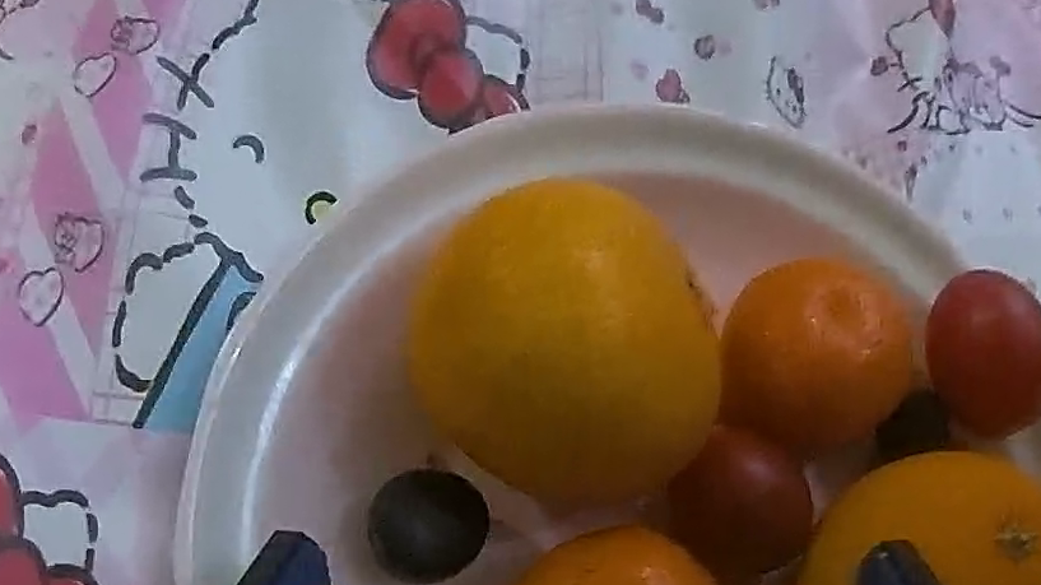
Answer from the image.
Depth to the dark grape at (426,524), please. Roughly is fine.

15 centimeters

Wider than 1 centimeter? I mean the dark grape at (426,524). Reply YES or NO.

YES

